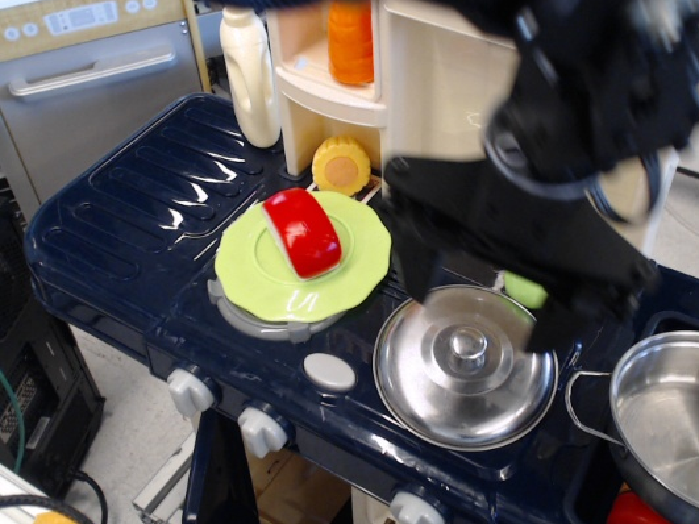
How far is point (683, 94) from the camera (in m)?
0.21
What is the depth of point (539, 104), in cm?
22.1
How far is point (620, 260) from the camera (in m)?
0.28
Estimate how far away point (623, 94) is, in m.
0.20
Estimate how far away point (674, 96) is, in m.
0.21
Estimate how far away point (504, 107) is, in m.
0.24
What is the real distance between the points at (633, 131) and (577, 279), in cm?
8.8
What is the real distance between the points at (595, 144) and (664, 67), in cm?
2.8
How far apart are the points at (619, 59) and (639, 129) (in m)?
0.04
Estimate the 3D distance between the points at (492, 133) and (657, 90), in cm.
5.4
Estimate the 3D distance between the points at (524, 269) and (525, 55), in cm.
9.7
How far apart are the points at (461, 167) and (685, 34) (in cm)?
11.5
